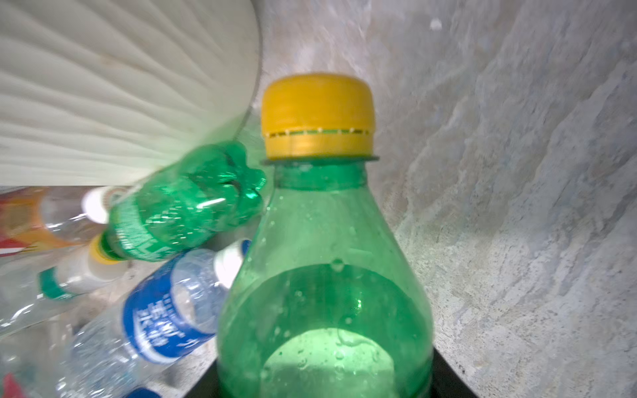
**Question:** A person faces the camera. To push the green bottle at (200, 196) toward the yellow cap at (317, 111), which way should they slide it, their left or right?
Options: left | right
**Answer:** left

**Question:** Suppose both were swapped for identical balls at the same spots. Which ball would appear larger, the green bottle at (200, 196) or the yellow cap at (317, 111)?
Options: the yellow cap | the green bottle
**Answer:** the yellow cap

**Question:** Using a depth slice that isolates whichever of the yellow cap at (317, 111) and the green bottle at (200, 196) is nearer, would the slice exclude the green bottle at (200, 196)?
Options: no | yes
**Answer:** yes

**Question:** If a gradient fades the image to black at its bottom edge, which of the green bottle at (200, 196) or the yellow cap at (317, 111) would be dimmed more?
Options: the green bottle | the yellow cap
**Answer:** the green bottle

